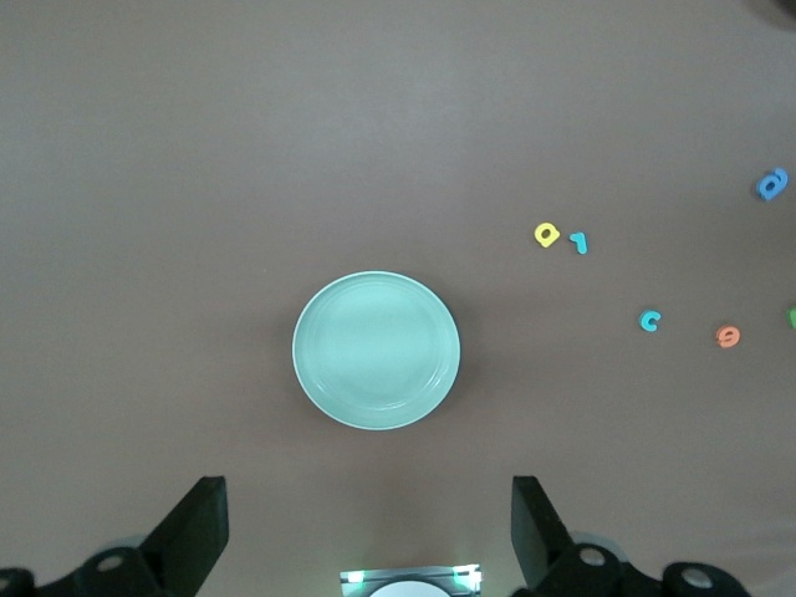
[request] Where along the depth axis is the green plate @ (x=377, y=351), counting from the camera?
[reply] Around 58.9 cm
[request] Tell me if the tool tip is pointed at the green plate @ (x=377, y=351) with no more than 5 cm of miss. True or false?
[reply] True
